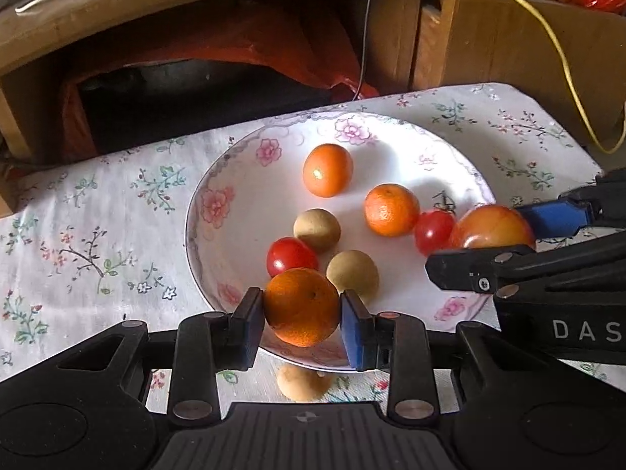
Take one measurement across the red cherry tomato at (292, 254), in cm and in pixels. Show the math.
True size ≈ 2.4 cm
Edge pixels: (266, 259), (312, 251)
Size in the image = √((312 − 266)² + (259 − 251)²) = 47 px
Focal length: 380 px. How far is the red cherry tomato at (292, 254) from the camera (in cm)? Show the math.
Distance = focal length × true size ÷ size in the image = 380 × 2.4 ÷ 47 = 19.4 cm
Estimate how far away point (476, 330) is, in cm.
9.1
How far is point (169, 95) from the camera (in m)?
0.37
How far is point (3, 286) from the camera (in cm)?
20.6
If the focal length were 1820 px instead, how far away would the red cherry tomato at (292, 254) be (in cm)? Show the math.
Distance = focal length × true size ÷ size in the image = 1820 × 2.4 ÷ 47 = 92.9 cm
